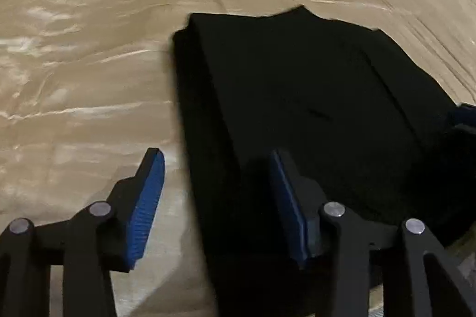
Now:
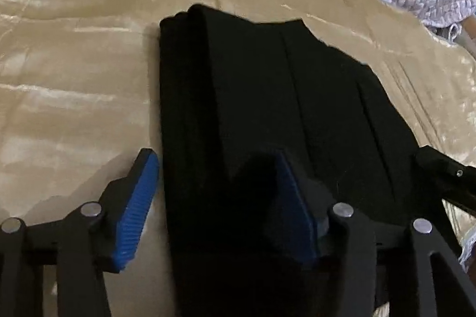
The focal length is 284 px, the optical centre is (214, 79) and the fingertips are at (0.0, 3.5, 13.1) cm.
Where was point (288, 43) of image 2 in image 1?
[286, 28]
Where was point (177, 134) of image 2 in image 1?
[196, 124]
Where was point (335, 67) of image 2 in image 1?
[338, 38]
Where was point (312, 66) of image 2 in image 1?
[315, 45]
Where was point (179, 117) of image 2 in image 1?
[193, 107]
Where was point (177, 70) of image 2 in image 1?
[187, 72]
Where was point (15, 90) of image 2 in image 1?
[61, 114]
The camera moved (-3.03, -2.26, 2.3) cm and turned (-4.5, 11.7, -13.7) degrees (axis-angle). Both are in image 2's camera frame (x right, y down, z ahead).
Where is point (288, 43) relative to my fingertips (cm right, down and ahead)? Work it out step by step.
Same point in image 1: (286, 28)
Lens distortion: small
With the camera's turn undone = (286, 28) rotated by (4.5, -11.7, 13.7) degrees = (240, 18)
Parallax in x = 240 − 288 = -48 px
Pixels from centre = 240 − 214 = 26 px
Depth = (focal length × move right − pixels from centre × move ahead) ÷ parallax = (284 × (-3.03) − 26 × 2.3) ÷ (-48) = (-860.52 − 59.8) ÷ (-48) = -920.32 ÷ (-48) = 19.2 cm
Right of the camera = (x − centre x) × depth ÷ focal length = (288 − 214) × 19.2 ÷ 284 = 5.0 cm
Down from the camera = (y − centre y) × depth ÷ focal length = (43 − 79) × 19.2 ÷ 284 = -2.4 cm
Offset = (right, down, depth) − fingertips = (5.0, -2.4, 19.2) − (0.0, 3.5, 13.1) = (5.0, -5.9, 6.1) cm
Is that point where the fingertips would close? no
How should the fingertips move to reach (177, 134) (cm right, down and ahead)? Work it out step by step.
Same point in image 1: (196, 124)
Lens distortion: small
With the camera's turn undone = (196, 124) rotated by (4.5, -11.7, 13.7) degrees = (129, 90)
Parallax in x = 129 − 177 = -48 px
Pixels from centre = 129 − 214 = -85 px
Depth = (focal length × move right − pixels from centre × move ahead) ÷ parallax = (284 × (-3.03) − (-85) × 2.3) ÷ (-48) = (-860.52 − (-195.5)) ÷ (-48) = -665.02 ÷ (-48) = 13.9 cm
Right of the camera = (x − centre x) × depth ÷ focal length = (177 − 214) × 13.9 ÷ 284 = -1.8 cm
Down from the camera = (y − centre y) × depth ÷ focal length = (134 − 79) × 13.9 ÷ 284 = 2.7 cm
Offset = (right, down, depth) − fingertips = (-1.8, 2.7, 13.9) − (0.0, 3.5, 13.1) = (-1.8, -0.8, 0.8) cm
Is that point where the fingertips would close? maybe
